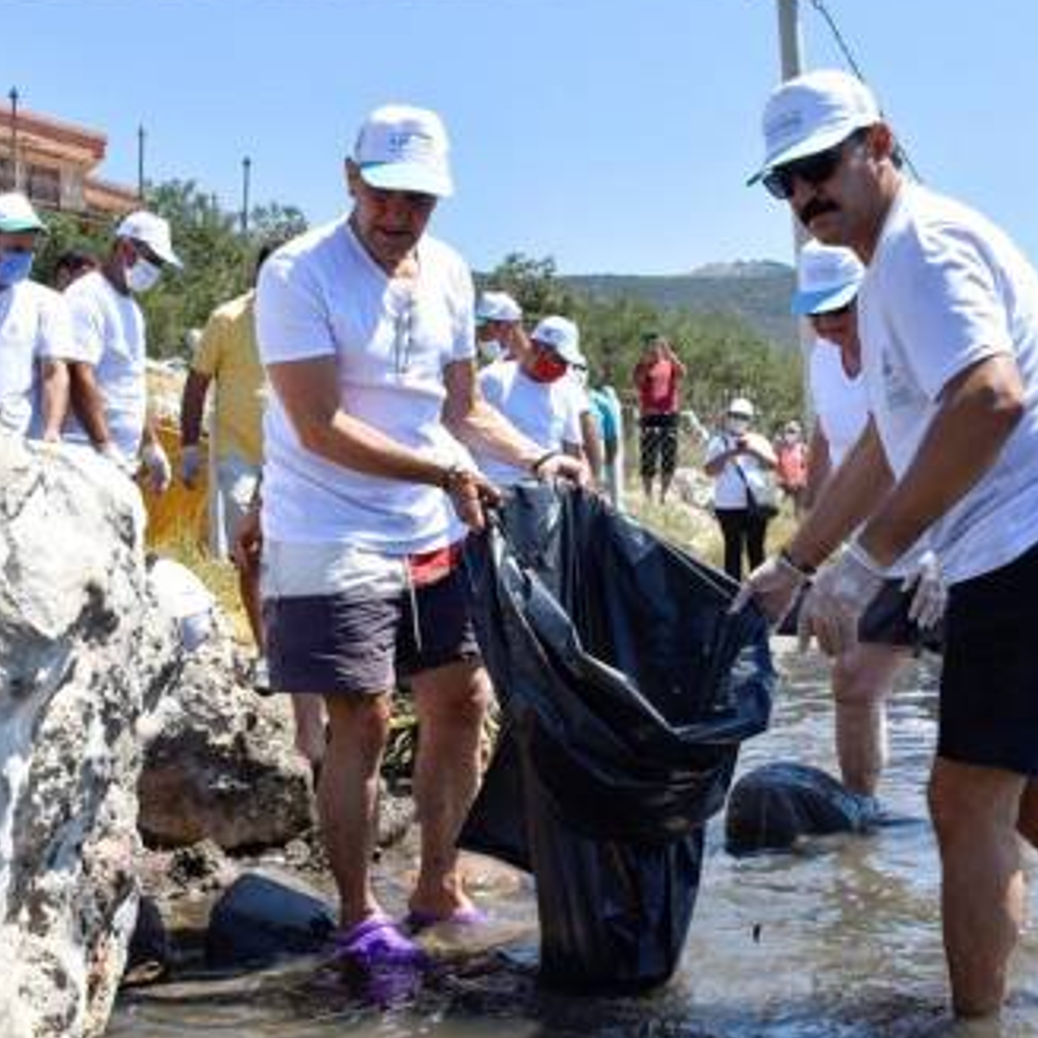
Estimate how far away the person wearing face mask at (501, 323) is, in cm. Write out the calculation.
Edge pixels: (499, 290), (499, 362)
Real size ~ 34.6 cm
Size in the image = 362 - 290 = 72 px
Focal length ~ 1850 px
Distance from the camera = focal length * real size / size in the image = 1850 * 34.6 / 72 = 889.0 cm
